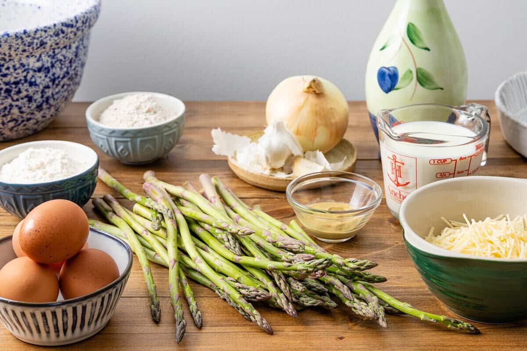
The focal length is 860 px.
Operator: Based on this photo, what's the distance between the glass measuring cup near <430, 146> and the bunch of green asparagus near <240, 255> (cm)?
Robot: 20.1
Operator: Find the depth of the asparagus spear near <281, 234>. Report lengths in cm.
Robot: 77.1
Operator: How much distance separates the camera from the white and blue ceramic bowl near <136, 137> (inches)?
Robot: 35.2
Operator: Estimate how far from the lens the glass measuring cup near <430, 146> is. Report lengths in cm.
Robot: 77.5
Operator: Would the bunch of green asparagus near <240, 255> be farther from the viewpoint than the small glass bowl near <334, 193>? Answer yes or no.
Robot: no
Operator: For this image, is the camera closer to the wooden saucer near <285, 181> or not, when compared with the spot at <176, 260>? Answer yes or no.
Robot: no
